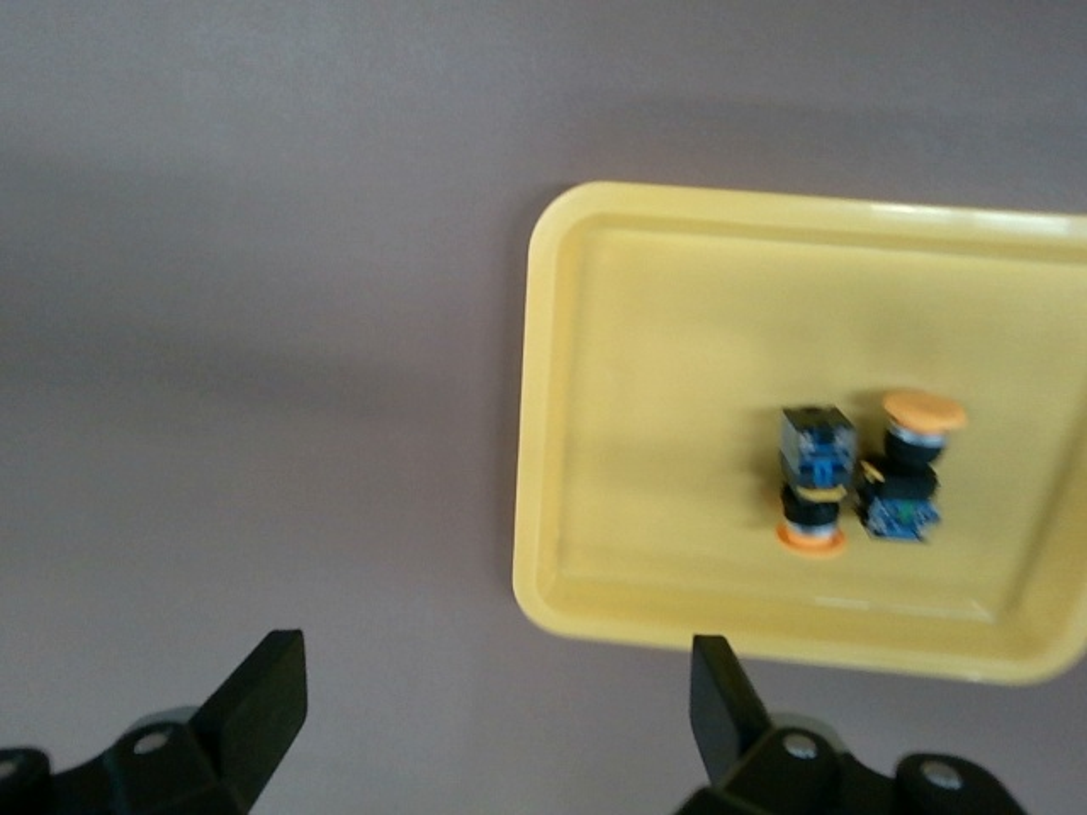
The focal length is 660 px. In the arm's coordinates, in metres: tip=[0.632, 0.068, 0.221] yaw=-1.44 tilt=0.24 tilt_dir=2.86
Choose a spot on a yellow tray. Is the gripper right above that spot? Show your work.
Yellow tray: pixel (688, 313)
Where the gripper would land: (560, 391)
Error right in the image: about 0.068 m
Error up in the image: about 0.043 m
Image right, in the arm's axes = (cos(yaw), sin(yaw)) = (cos(-1.44), sin(-1.44)) = (0.130, -0.991)
Image up, in the arm's axes = (-sin(yaw), cos(yaw)) = (0.991, 0.130)
Move = error right * image right + error up * image up = 0.068 * (0.130, -0.991) + 0.043 * (0.991, 0.130) = (0.051, -0.062) m
New position = tip + move = (0.632, 0.068) + (0.051, -0.062) = (0.683, 0.006) m
Distance to move = sqrt(0.051^2 + (-0.062)^2) = 0.080 m
Lined up (within 0.02 m)? 0.080 >= 0.02, so no
